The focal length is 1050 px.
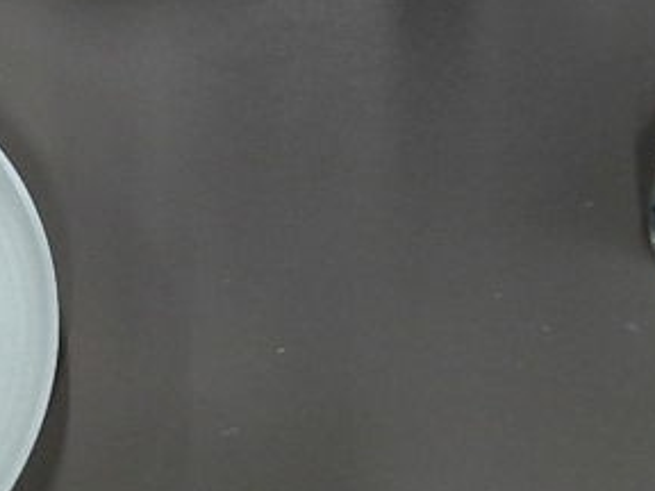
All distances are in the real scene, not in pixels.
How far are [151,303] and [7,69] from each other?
10.4 centimetres

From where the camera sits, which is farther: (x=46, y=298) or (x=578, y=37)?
(x=578, y=37)

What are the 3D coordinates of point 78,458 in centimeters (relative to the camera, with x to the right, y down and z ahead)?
(-8.5, 7.4, 35.5)

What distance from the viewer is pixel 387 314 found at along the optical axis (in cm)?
36.2

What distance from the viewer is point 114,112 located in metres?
0.376

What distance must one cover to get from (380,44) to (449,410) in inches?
5.09

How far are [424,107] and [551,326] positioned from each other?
0.281 feet

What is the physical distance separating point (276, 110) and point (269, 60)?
0.062 feet

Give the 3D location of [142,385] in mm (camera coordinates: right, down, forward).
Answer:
(-64, 49, 359)

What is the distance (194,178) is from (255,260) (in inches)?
1.45

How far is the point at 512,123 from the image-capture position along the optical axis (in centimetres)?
37.3

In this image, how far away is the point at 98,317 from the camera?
0.364 metres

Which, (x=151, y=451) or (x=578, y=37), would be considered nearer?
(x=151, y=451)

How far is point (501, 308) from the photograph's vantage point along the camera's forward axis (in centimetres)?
36.3

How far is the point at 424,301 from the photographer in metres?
0.363

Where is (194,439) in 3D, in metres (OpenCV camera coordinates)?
(-0.045, 0.066, 0.356)

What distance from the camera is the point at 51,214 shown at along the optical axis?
0.370m

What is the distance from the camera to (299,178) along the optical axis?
14.59 inches

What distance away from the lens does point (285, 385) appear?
1.176 ft

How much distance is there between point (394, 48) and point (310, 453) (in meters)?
0.144

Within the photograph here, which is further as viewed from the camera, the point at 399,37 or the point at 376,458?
the point at 399,37
